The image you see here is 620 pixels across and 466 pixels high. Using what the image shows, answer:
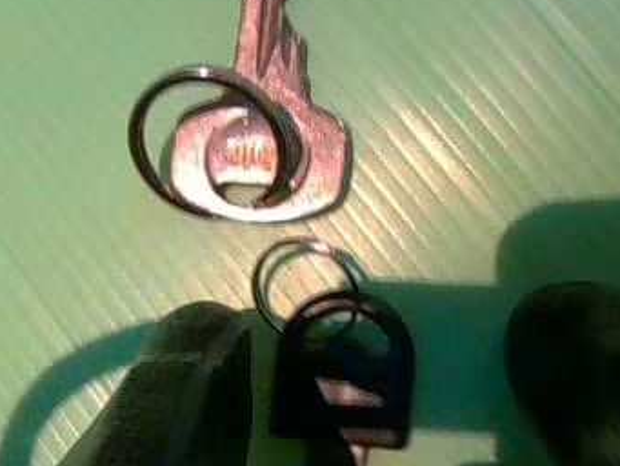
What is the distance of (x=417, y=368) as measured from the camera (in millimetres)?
109

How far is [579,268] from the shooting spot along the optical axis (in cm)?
10.7

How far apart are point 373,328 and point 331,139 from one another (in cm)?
2.9

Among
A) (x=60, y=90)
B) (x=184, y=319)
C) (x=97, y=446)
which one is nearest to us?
(x=97, y=446)

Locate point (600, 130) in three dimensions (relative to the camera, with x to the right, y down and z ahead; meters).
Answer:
(0.043, -0.015, 0.109)

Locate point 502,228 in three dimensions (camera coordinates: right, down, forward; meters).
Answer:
(0.029, -0.001, 0.110)

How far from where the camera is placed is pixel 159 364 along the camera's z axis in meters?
0.082

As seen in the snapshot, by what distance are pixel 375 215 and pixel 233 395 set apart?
0.124 ft

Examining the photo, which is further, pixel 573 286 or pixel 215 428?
pixel 573 286

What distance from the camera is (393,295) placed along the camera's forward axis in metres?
0.111

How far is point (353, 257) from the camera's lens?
11.2 centimetres

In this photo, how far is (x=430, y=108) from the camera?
115mm

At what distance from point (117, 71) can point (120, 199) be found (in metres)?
0.021

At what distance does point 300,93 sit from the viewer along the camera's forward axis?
0.368 ft

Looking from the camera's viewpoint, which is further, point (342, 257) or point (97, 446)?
point (342, 257)

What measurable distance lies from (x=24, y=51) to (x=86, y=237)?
33 mm

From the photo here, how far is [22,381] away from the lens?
119 millimetres
